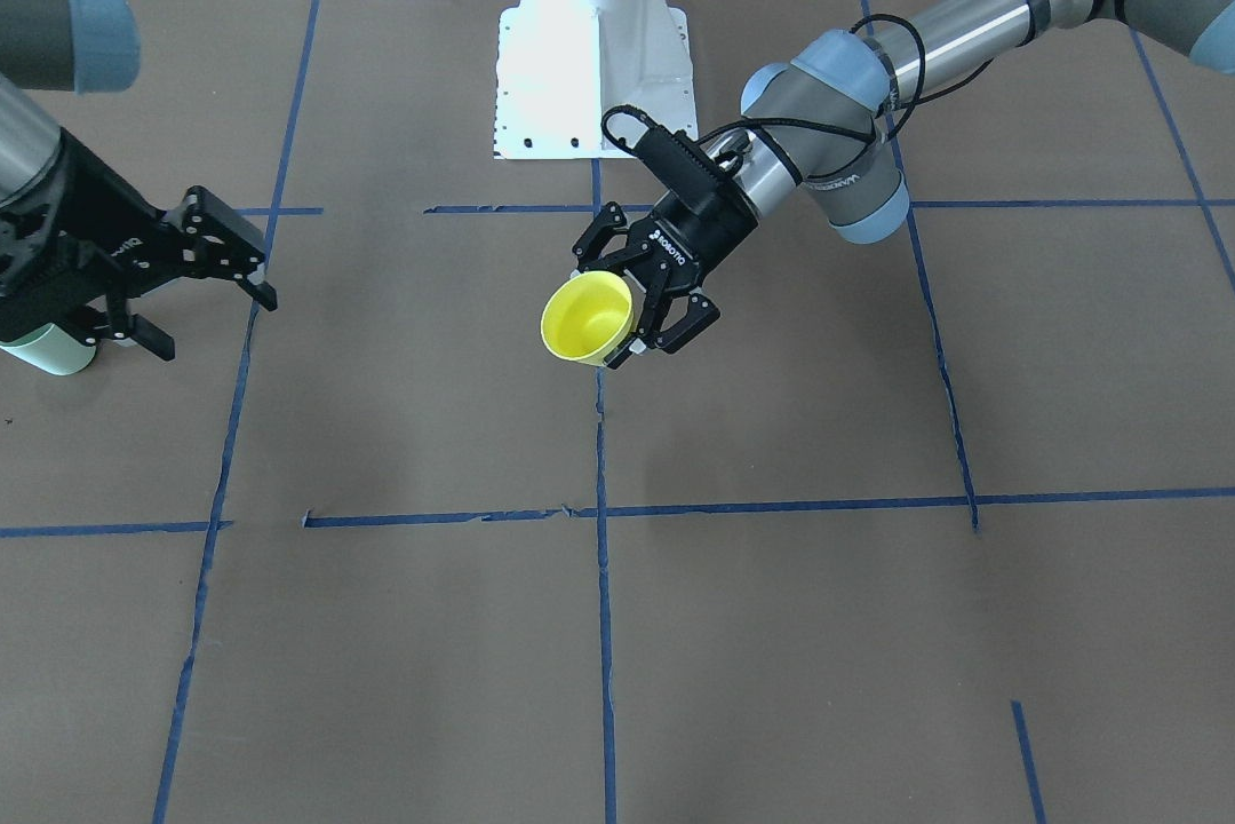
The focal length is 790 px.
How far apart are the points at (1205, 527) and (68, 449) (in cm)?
122.2
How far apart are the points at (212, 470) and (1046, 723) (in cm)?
88.7
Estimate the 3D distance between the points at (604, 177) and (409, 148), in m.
0.255
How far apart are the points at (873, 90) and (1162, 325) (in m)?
0.578
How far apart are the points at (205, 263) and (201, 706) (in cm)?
44.0
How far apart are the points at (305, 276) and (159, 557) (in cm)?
34.8
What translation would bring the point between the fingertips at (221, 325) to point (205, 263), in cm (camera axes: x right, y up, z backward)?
2.4, 3.6, 6.4
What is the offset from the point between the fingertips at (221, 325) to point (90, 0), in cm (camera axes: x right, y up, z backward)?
-4.1, 20.9, 8.5
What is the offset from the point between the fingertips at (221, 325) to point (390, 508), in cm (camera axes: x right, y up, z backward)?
6.2, -16.7, -20.9
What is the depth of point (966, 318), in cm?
96.0
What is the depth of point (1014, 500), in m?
0.859
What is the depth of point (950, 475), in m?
0.874
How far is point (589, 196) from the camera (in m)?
1.007
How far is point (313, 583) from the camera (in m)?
0.790
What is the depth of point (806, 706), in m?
0.762
